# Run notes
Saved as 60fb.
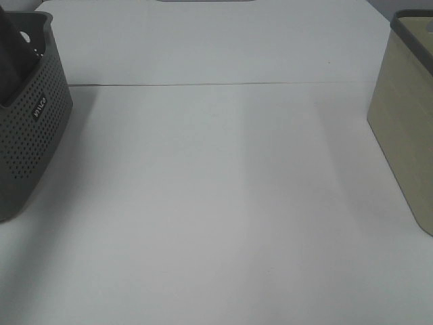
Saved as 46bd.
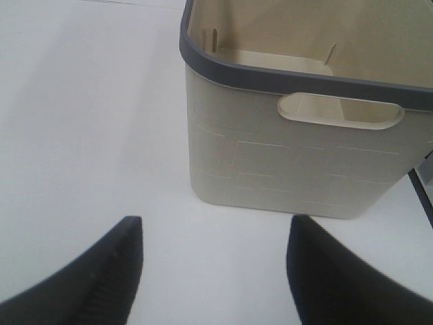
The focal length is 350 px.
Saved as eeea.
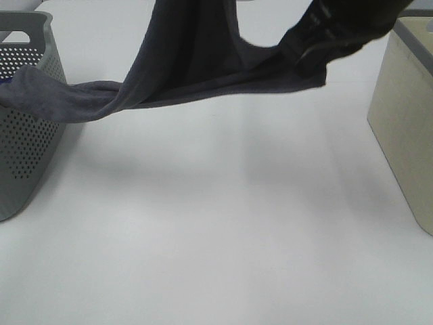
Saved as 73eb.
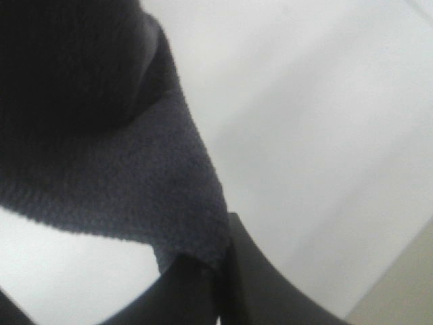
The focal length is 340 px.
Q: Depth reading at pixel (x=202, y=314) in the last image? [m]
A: about 0.062 m
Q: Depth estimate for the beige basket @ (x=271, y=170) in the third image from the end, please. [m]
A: about 0.338 m
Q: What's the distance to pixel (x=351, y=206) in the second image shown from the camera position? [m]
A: about 0.393 m
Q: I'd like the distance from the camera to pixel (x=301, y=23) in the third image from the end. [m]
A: about 0.566 m
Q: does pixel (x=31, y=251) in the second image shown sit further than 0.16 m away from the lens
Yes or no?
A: yes
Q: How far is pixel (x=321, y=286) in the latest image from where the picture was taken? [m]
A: about 0.385 m
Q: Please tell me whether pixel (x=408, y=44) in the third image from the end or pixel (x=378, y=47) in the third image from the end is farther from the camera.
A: pixel (x=378, y=47) in the third image from the end
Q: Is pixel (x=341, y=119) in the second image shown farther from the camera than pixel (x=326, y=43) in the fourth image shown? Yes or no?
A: yes
